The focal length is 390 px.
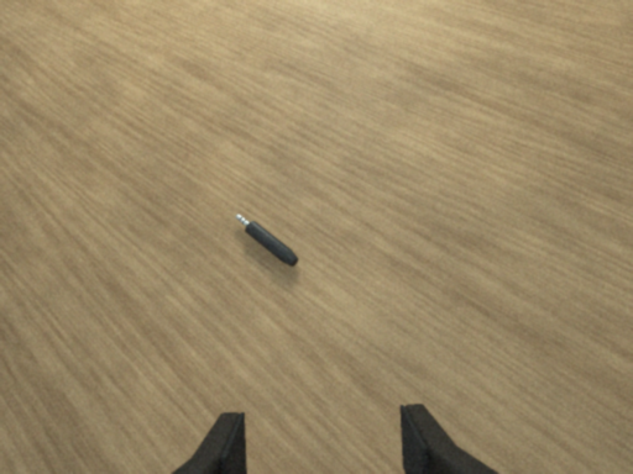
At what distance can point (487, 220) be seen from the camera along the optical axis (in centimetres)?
25.0

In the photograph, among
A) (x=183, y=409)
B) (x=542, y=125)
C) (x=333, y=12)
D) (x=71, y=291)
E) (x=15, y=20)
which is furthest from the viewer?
(x=15, y=20)

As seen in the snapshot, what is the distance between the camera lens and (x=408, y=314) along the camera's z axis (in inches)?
8.75

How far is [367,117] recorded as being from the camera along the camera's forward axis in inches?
12.23

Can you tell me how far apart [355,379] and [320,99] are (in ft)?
0.75

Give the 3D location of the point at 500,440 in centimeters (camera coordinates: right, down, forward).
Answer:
(8.7, 9.6, 18.5)

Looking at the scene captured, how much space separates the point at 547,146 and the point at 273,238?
0.20 meters

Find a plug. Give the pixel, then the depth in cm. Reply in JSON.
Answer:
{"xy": [270, 242], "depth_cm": 24.6}

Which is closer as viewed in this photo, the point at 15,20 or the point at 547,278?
the point at 547,278

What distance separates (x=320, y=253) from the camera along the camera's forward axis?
0.817 feet

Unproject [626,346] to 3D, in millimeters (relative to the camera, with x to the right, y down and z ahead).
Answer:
(160, 56, 202)

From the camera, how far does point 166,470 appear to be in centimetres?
19.2

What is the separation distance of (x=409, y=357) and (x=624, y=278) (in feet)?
0.43

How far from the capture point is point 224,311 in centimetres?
23.4

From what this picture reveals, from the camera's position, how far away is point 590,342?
0.670 ft

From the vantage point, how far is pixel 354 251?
247 mm

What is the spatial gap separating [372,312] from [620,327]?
0.13 m

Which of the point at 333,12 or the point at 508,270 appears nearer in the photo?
the point at 508,270
